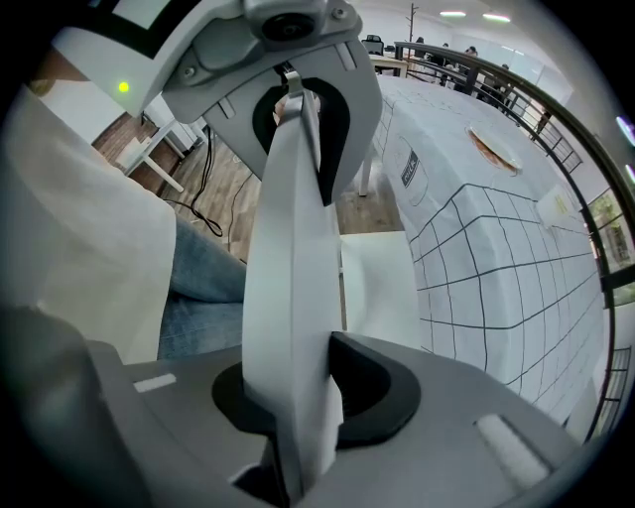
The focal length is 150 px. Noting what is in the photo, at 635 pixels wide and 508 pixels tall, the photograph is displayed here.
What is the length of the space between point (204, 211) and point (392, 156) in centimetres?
159.6

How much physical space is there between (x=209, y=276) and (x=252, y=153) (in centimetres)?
30.3

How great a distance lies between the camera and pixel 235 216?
3.754ft

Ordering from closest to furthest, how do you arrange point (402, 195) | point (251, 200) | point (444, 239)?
point (444, 239)
point (402, 195)
point (251, 200)

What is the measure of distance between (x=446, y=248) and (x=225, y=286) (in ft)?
1.511

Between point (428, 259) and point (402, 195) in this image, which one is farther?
point (402, 195)

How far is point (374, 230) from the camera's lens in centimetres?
92.2

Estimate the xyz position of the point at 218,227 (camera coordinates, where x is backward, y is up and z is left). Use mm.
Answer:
(-1135, 257, 846)

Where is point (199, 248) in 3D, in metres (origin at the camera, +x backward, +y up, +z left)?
(-0.260, 0.019, 0.240)

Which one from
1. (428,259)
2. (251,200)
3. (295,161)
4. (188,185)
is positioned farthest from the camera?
(188,185)

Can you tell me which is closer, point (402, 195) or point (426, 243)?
point (426, 243)

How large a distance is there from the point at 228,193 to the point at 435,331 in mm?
1678

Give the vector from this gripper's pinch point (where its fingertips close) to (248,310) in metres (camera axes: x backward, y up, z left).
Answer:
(0.054, 0.033, 0.019)

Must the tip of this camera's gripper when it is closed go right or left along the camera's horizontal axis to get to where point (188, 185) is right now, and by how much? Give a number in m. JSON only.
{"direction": "left", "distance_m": 1.691}

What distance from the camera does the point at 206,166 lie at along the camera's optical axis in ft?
5.068

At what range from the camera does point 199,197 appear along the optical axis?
1326 millimetres

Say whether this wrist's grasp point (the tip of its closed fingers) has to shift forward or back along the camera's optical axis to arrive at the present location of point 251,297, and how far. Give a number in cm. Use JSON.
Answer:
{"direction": "back", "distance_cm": 5.3}

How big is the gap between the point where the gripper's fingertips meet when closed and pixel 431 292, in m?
0.262

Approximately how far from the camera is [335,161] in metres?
0.089

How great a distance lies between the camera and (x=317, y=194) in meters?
0.106

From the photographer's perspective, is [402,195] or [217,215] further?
[217,215]

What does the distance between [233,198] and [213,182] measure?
0.518 m

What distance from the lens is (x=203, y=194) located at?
133.0 centimetres

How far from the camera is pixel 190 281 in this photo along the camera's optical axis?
0.238 m

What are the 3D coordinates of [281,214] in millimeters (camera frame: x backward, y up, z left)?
(-64, 19, 16)

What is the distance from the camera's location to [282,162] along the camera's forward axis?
80 millimetres

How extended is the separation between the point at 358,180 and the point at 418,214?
3.165ft
